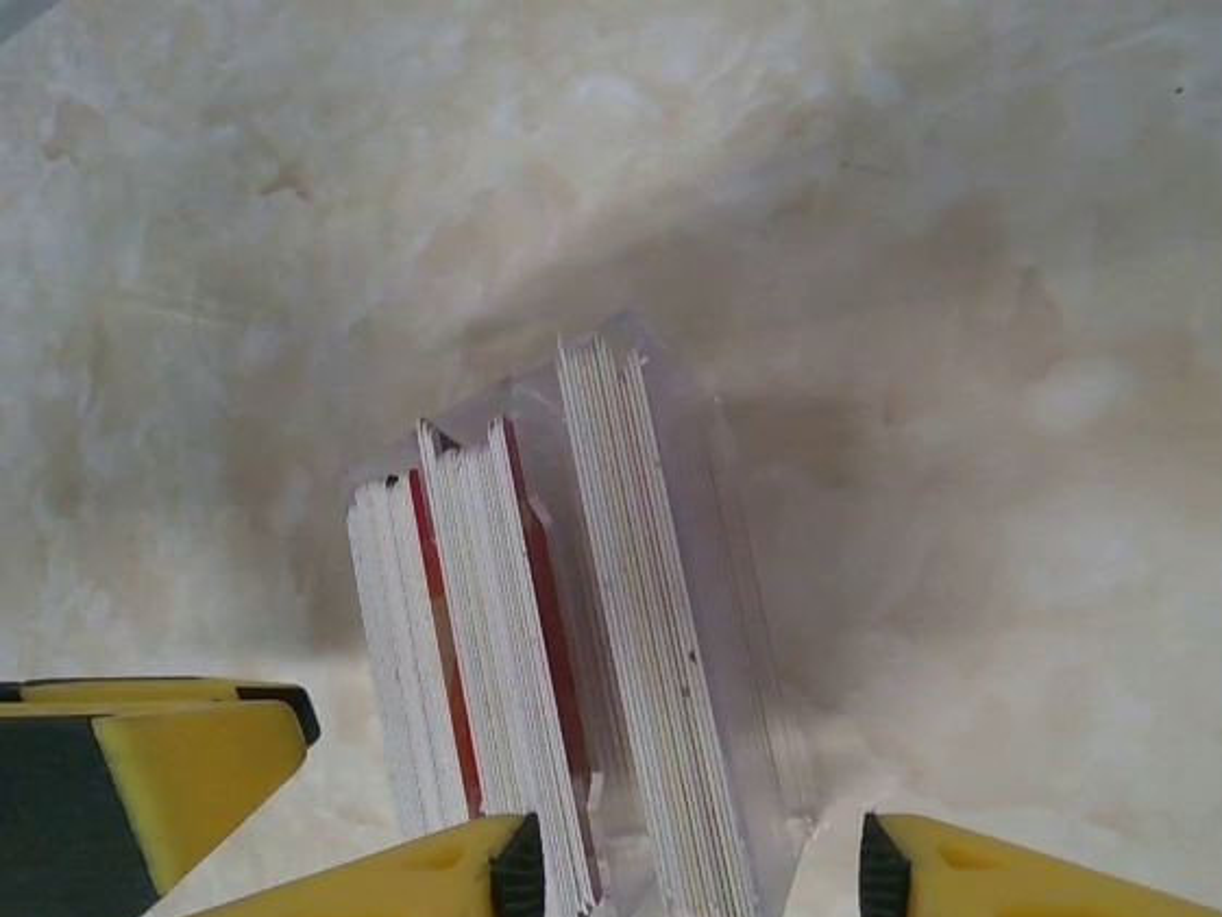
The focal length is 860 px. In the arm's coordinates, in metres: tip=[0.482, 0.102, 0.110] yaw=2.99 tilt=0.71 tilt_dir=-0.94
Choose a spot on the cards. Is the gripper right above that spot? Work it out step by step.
Cards: pixel (545, 654)
Going straight down, the gripper lands at: (944, 714)
Gap right in the image ≈ -0.047 m
Gap up in the image ≈ 0.016 m
Image right, in the arm's axes = (cos(yaw), sin(yaw)) = (cos(2.99), sin(2.99)) = (-0.989, 0.151)
Image up, in the arm's axes = (-sin(yaw), cos(yaw)) = (-0.151, -0.989)
Move = gap right · image right + gap up · image up = -0.047 · (-0.989, 0.151) + 0.016 · (-0.151, -0.989) = (0.044, -0.023) m
New position = tip + move = (0.482, 0.102) + (0.044, -0.023) = (0.526, 0.079) m
Length of the move = √(0.044² + (-0.023)²) = 0.050 m
Lined up (within 0.02 m)? 0.050 ≥ 0.02, so no
